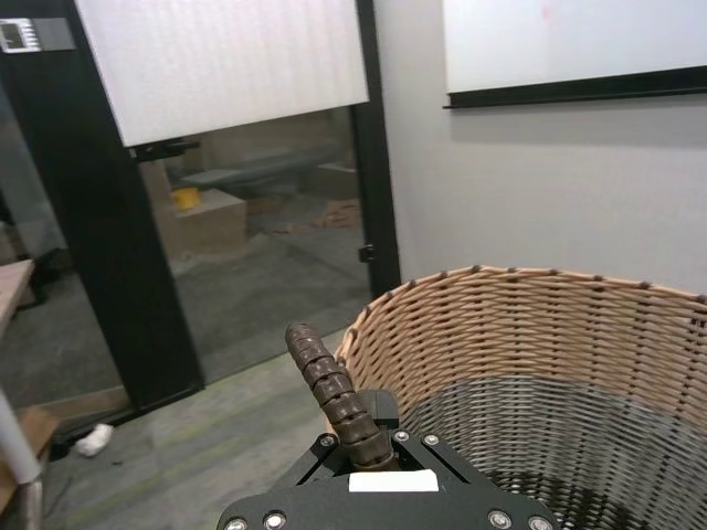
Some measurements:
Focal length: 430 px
ribbed handle position in the image = (333, 396)
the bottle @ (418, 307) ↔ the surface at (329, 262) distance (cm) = No bottle in this image.
